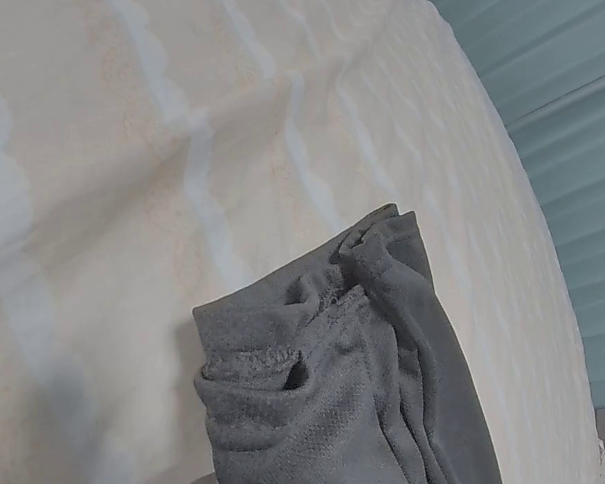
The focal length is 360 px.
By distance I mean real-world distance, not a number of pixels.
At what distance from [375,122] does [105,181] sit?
0.756 feet

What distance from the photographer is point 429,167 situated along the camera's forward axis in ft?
1.121

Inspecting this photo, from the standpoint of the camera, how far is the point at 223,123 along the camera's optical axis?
151 mm

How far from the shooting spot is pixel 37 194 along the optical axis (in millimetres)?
87

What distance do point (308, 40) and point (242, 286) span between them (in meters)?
0.216

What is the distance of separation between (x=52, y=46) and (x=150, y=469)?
6.35 inches

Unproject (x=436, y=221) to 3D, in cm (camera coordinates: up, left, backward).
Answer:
(1.9, -11.4, -30.7)

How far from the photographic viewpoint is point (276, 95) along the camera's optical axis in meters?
0.191

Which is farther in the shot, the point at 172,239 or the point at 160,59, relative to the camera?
the point at 160,59

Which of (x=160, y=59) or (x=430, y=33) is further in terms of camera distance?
(x=430, y=33)

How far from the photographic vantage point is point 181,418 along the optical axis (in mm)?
101

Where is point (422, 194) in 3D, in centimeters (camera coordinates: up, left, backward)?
(4.0, -10.0, -30.3)

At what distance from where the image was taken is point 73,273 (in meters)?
0.094

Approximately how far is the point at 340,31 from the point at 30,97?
11.76 inches

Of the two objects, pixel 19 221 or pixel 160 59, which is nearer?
pixel 19 221

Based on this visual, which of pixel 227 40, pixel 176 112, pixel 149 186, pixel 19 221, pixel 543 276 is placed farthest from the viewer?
pixel 543 276

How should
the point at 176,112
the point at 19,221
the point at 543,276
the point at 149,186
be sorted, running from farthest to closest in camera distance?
the point at 543,276, the point at 176,112, the point at 149,186, the point at 19,221

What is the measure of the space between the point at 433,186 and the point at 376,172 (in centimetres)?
10.1

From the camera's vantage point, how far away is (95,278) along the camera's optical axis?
99mm

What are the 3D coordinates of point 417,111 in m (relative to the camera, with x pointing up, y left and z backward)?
(0.143, -0.128, -0.390)

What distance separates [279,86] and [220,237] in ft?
0.328

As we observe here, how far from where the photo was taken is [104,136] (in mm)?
120

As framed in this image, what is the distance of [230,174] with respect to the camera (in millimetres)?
156
